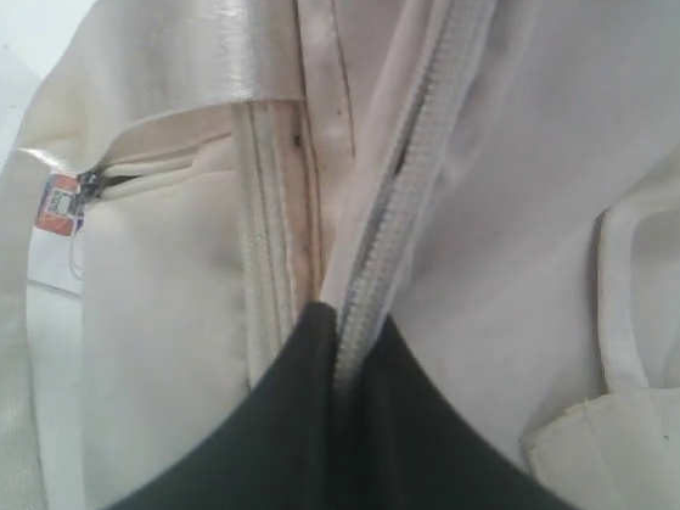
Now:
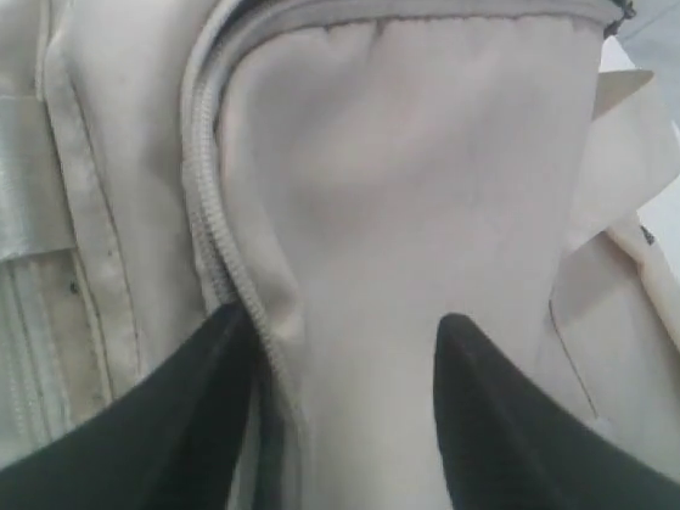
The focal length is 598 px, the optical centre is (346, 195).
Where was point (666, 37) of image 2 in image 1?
out of view
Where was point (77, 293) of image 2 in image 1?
[300, 147]
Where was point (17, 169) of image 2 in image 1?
[262, 10]
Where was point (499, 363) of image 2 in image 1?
on the gripper
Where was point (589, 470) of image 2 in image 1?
on the gripper
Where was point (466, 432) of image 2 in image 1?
on the gripper
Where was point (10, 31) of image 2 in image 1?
out of view
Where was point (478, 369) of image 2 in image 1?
on the gripper
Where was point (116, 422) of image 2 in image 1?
on the gripper
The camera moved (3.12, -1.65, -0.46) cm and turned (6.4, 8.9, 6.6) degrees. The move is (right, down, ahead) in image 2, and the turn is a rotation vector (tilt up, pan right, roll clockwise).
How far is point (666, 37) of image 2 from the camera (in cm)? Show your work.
In image 1: out of view, so can't triangulate
Depth by eye ≈ 63.3 cm
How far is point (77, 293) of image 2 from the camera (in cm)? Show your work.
In image 1: (300, 147)
Lens distortion: small
Without the rotation = (300, 147) rotated by (-6.4, -8.9, -6.6) degrees = (203, 225)
Shift in x = 203 - 77 = 126 px
Pixels from centre = 203 - 346 = -143 px
Depth = (focal length * move right - pixels from centre * move ahead) / shift = (598 * 3.12 - (-143) * (-0.46)) / 126 = (1865.76 - 65.78) / 126 = 1799.98 / 126 = 14.3 cm
